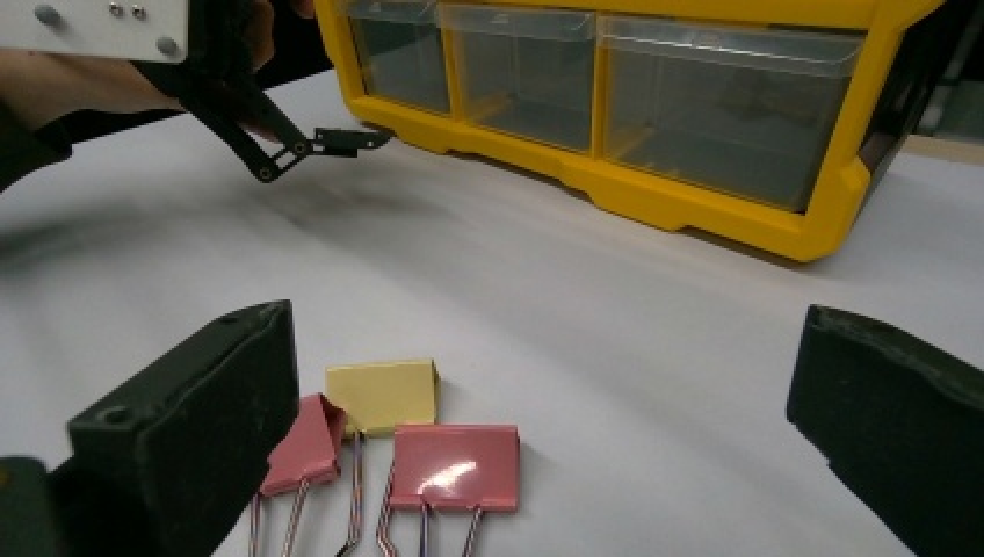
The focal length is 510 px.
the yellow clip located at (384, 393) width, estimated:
3 centimeters
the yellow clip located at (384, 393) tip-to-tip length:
4 centimeters
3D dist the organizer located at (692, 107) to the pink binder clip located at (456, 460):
20 centimeters
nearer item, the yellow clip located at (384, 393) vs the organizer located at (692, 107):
the yellow clip
